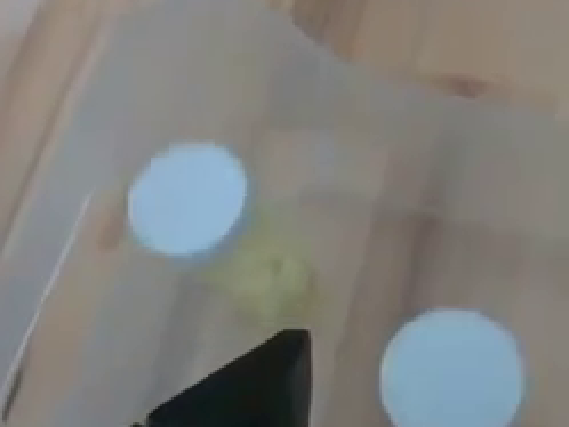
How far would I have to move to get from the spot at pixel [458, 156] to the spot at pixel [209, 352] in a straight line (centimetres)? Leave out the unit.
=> 8.8
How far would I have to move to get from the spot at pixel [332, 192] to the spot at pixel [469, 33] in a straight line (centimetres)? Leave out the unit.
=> 6.6
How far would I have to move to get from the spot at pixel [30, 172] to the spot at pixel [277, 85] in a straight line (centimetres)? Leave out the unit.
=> 7.9
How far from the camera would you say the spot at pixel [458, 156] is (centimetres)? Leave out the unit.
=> 20.9
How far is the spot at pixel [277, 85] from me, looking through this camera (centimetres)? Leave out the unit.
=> 23.2
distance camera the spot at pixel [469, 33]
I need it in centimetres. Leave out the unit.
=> 22.4
